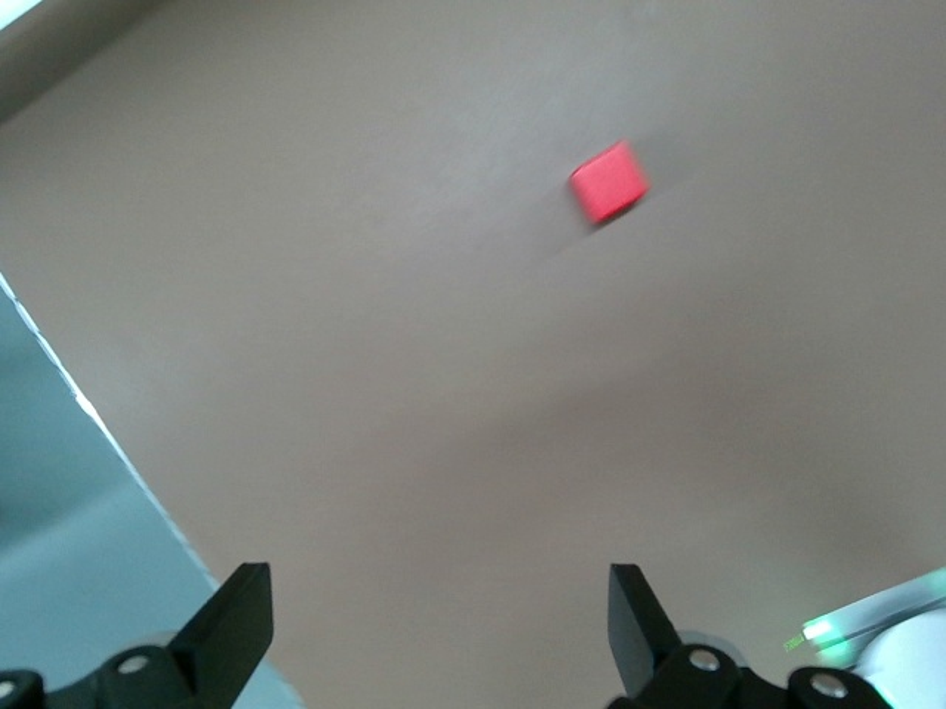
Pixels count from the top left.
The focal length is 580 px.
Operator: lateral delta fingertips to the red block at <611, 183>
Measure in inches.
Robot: right: 5.0 inches
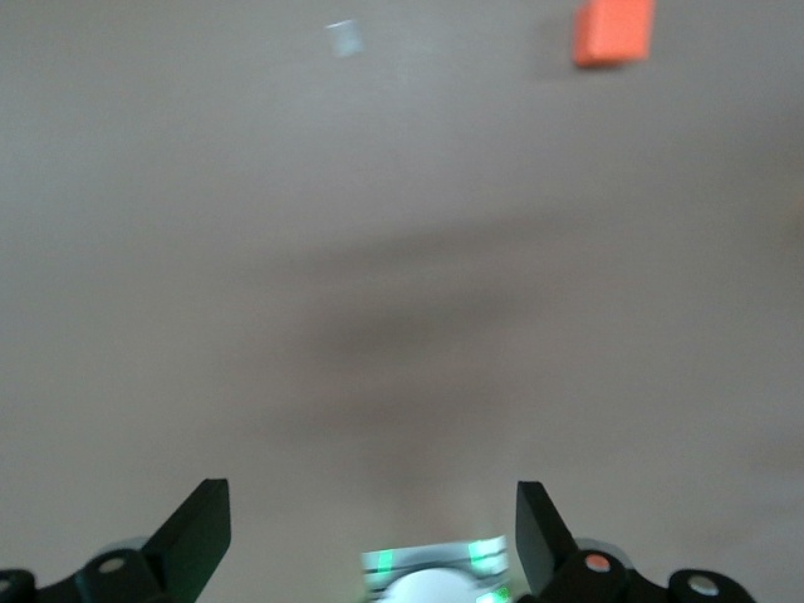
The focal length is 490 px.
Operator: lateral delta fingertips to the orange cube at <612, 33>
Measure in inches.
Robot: right: 7.5 inches
